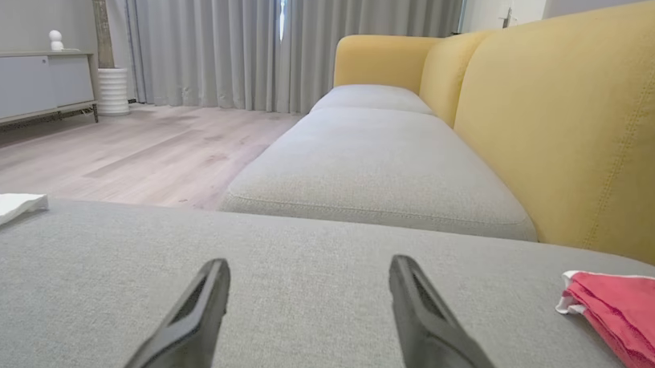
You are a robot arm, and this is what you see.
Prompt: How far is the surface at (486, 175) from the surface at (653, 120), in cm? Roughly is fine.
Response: 31cm.

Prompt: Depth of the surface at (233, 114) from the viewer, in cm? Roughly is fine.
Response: 358cm.

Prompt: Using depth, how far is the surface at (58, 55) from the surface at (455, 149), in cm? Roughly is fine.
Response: 264cm.

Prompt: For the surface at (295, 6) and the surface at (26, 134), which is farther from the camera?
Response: The surface at (295, 6).

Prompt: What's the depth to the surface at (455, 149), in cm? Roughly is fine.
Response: 100cm.

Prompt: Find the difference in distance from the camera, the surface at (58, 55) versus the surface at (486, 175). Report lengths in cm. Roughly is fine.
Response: 170cm.

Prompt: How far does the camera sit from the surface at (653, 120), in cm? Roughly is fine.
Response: 54cm.

